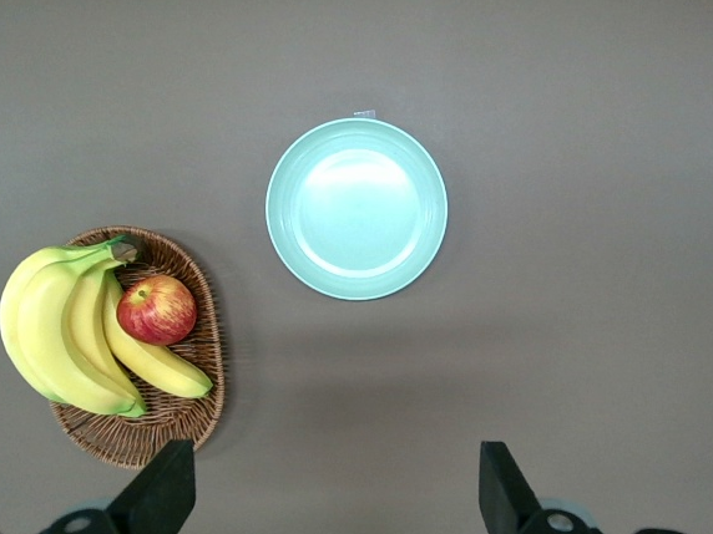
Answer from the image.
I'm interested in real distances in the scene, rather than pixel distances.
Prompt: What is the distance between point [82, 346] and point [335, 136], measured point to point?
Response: 34.2 cm.

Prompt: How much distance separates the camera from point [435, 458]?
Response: 57.3 cm.

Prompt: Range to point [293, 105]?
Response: 54.3 cm.

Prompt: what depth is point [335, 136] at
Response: 53.2 cm.

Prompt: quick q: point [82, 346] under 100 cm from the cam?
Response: Yep.

